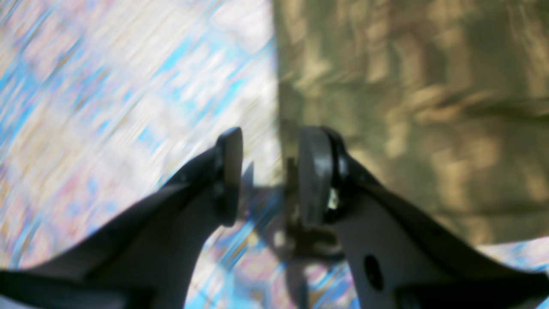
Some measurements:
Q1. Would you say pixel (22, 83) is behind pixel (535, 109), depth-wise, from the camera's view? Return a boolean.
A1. True

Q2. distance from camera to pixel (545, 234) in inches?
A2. 6.6in.

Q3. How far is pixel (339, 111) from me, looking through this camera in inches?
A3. 8.0in.

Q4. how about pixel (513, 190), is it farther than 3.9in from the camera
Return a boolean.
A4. True

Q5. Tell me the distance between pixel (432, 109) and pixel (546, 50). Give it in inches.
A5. 3.8in.

